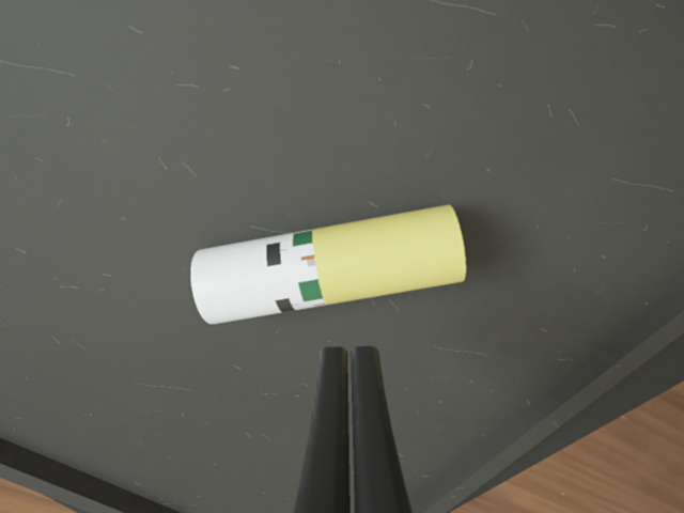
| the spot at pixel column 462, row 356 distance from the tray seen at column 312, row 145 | 8.6 centimeters |
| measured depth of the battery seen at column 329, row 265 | 11.6 centimeters |
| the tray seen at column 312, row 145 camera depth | 12.2 centimeters |
